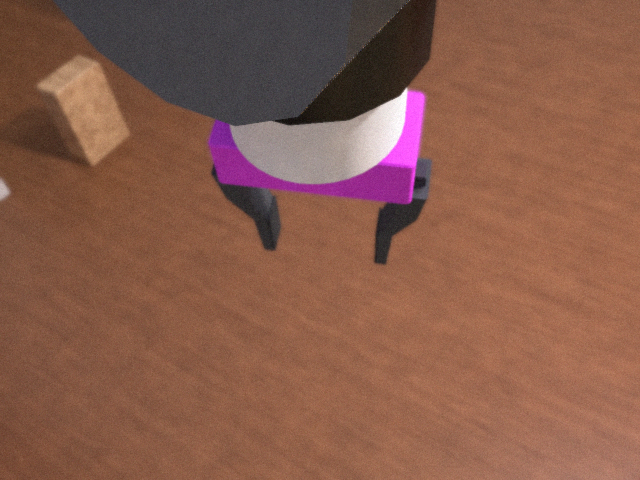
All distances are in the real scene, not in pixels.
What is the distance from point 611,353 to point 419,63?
150.3cm

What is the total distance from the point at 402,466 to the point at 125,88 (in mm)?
1711

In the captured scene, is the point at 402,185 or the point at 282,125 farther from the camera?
the point at 402,185

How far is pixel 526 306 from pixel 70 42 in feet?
6.86

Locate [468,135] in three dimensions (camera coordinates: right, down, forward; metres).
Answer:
(0.447, -0.315, 2.090)

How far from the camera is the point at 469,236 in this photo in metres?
1.83

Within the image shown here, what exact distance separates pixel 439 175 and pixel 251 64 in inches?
73.99

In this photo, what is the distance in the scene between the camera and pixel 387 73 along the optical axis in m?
0.20

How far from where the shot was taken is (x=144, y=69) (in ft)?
0.59

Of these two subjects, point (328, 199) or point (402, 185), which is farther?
point (328, 199)

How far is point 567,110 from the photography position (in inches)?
82.83

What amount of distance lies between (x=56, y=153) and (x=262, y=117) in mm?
2321

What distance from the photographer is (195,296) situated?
181.9cm

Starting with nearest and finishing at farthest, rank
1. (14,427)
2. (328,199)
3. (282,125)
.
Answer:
(282,125) < (14,427) < (328,199)

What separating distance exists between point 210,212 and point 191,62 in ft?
6.16

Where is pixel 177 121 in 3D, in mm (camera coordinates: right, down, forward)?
(-479, -398, 2332)

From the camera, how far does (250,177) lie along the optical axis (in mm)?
277

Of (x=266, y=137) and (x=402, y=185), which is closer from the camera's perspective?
(x=266, y=137)

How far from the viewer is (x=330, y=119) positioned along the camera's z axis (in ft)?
0.68

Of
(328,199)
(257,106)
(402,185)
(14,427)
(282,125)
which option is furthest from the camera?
(328,199)

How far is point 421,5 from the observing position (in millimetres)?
193

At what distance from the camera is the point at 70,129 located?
2126 mm

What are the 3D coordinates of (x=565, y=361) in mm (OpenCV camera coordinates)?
(549, 272, 1550)
